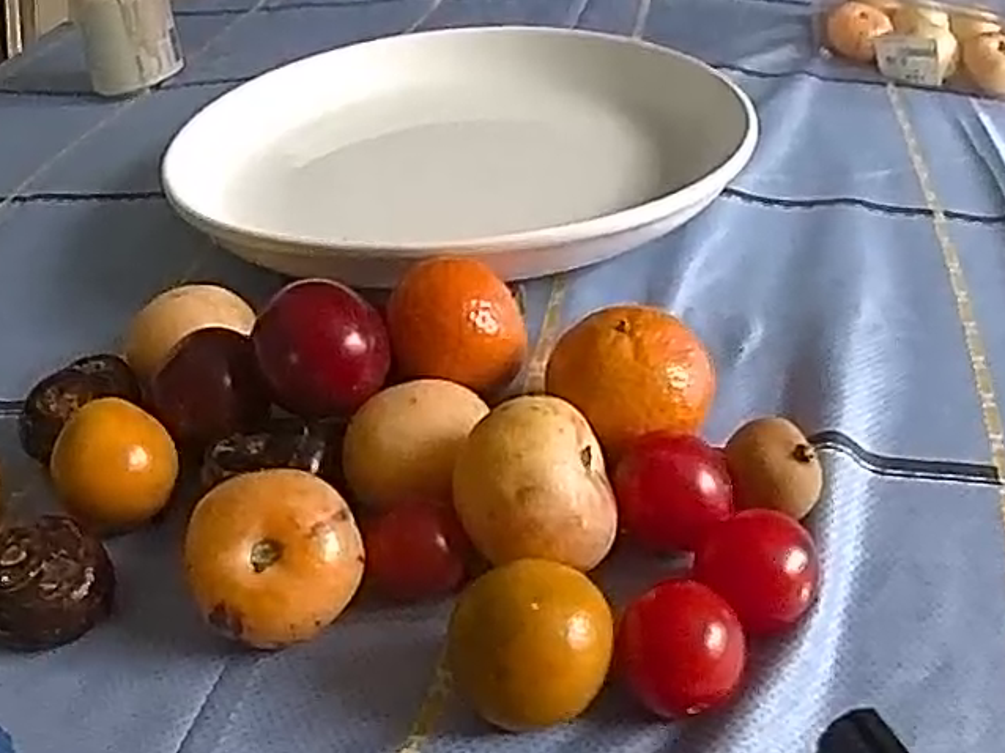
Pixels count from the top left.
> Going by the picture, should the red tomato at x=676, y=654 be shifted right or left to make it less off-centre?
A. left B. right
A
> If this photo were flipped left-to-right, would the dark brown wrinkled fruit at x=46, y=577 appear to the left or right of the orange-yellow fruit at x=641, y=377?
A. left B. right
B
